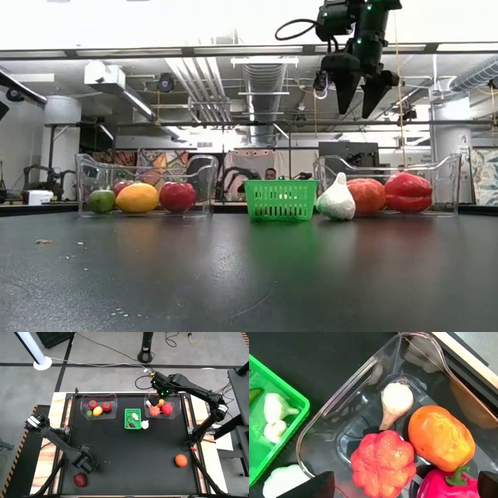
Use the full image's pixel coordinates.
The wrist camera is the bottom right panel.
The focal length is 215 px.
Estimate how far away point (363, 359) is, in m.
0.295
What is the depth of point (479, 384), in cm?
29.4
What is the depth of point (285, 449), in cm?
29.2
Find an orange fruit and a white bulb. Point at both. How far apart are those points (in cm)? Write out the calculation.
Orange fruit: at (441, 437), depth ~ 24.4 cm
White bulb: at (396, 400), depth ~ 26.2 cm
Difference in the image plane ~ 6.8 cm
Depth difference = 26.2 - 24.4 = 1.8 cm
Distance = sqrt(difference in the image plane**2 + depth difference**2) = sqrt(6.8**2 + 1.8**2) = 7.0 cm
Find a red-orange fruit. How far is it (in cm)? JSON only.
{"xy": [382, 463], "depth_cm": 24.0}
